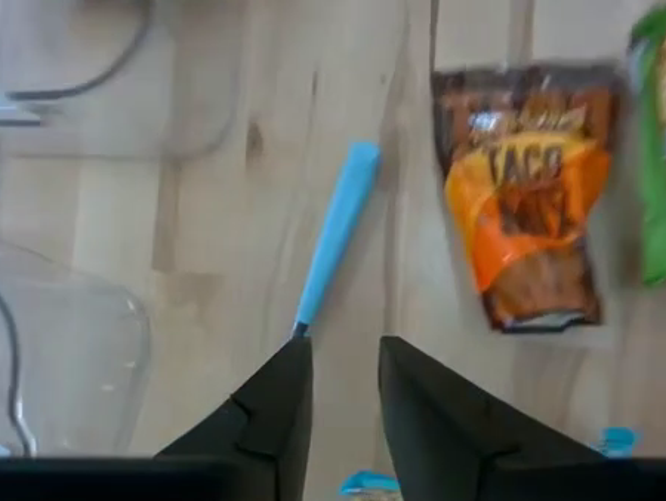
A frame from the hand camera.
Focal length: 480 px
Prompt: If a cloth is pulled across the picture starting from the left edge, which gets covered first: the light blue utensil handle at (357, 175) or the orange taco mix packet at (526, 119)? Answer in JSON.
Response: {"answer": "the light blue utensil handle"}

Prompt: To switch this shot from landscape to portrait, suppose you rotate it a quarter turn to the right, clockwise. Would the orange taco mix packet at (526, 119) then sit below or above the light blue utensil handle at (357, 175)? Answer in JSON.
Response: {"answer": "below"}

